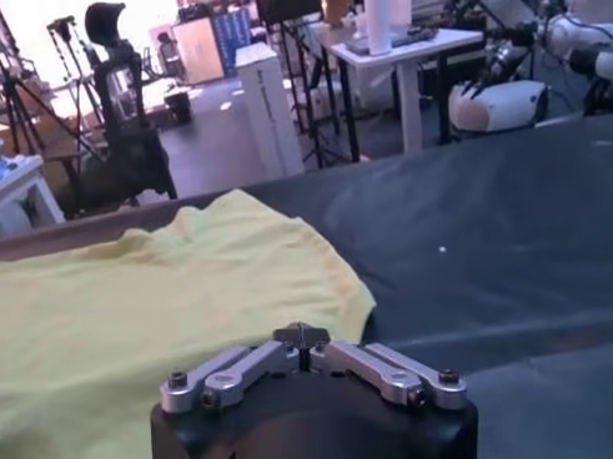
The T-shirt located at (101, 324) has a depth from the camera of 36 cm.
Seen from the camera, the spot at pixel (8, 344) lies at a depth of 36 cm.
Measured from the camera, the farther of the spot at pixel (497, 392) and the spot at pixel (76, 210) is the spot at pixel (76, 210).
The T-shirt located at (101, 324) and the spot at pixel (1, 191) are 88 cm apart.
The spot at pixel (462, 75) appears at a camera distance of 355 cm.
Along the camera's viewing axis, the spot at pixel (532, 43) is 135 cm out.
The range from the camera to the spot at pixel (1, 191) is 99 cm.
